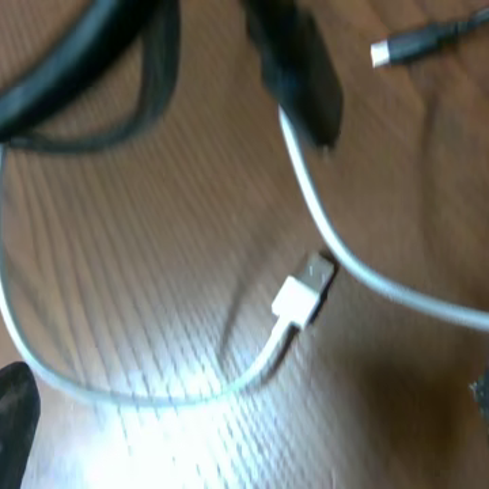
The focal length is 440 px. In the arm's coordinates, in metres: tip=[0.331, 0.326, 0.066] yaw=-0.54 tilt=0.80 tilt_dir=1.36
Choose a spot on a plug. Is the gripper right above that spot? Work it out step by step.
Plug: pixel (299, 298)
Where the gripper would land: (310, 397)
Gap right in the picture ≈ -0.002 m
Gap up in the picture ≈ 0.036 m
Picture right, in the arm's axes = (cos(yaw), sin(yaw)) = (cos(-0.54), sin(-0.54)) = (0.858, -0.514)
Picture up, in the arm's axes = (-sin(yaw), cos(yaw)) = (0.514, 0.858)
Move = gap right × picture right + gap up × picture up = -0.002 × (0.858, -0.514) + 0.036 × (0.514, 0.858) = (0.017, 0.032) m
New position = tip + move = (0.331, 0.326) + (0.017, 0.032) = (0.348, 0.358) m
Distance to move = √(0.017² + 0.032²) = 0.036 m
Lined up (within 0.02 m)? 0.036 ≥ 0.02, so no
